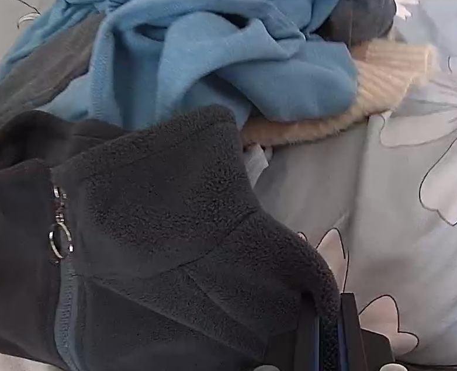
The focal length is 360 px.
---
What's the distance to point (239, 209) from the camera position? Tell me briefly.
5.3 inches.
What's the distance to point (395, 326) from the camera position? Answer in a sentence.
I'd say 6.1 inches.
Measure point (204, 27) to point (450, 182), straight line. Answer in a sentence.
I get 6.1 inches.
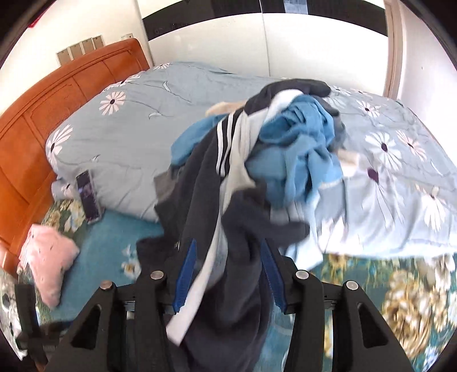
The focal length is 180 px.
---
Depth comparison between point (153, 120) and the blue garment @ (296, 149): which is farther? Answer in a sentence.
Point (153, 120) is farther.
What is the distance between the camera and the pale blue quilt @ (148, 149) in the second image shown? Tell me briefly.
21.3 inches, roughly.
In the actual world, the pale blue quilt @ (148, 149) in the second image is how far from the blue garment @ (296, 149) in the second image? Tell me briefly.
Roughly 19.4 inches.
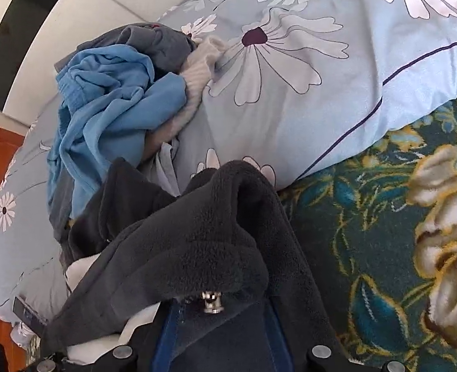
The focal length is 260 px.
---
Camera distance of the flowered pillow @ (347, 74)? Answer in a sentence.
It's about 6.8 inches away.
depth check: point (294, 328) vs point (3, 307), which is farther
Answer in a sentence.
That's point (3, 307).
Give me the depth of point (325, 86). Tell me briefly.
Maybe 7.1 inches.
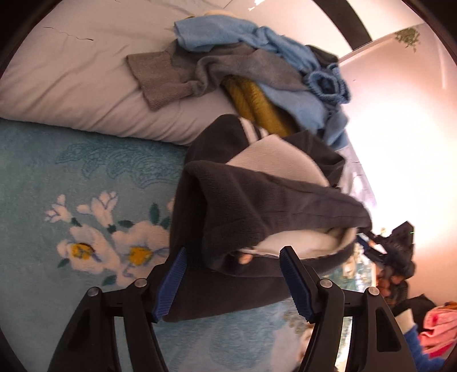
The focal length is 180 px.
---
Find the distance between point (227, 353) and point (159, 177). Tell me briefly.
Roughly 9.1 inches in a straight line.
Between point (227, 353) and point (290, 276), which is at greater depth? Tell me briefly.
Farther: point (227, 353)
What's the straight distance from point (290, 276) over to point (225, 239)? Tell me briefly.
roughly 1.7 inches
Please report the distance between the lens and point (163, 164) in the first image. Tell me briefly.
5.6 inches or so.
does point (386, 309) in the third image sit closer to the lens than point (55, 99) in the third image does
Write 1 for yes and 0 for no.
1
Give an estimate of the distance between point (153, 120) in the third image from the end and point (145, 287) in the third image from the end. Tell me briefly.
Straight line: 31.3 inches.
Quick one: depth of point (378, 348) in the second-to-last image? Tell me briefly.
Roughly 4.9 inches from the viewpoint.
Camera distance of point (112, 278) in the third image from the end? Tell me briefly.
Roughly 12.3 inches from the viewpoint.
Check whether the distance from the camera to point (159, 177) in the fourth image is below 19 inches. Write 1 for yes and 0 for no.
1
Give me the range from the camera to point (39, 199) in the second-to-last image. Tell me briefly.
Roughly 30.1 inches from the viewpoint.
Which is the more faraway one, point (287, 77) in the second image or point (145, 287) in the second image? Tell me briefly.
Point (287, 77) in the second image, by depth.
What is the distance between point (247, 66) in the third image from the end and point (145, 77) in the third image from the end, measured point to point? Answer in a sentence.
The distance is about 30.1 inches.
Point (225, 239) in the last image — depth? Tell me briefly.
Close to 4.1 inches.
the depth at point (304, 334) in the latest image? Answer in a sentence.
That's 9.1 inches.
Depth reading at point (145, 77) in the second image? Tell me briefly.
29.8 inches, roughly.
